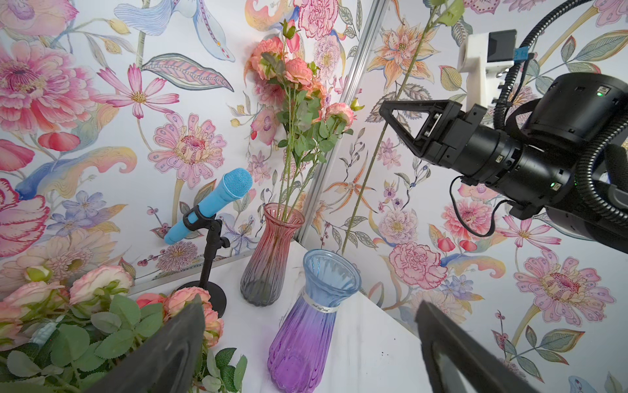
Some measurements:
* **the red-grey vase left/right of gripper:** left
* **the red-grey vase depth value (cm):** 50.1
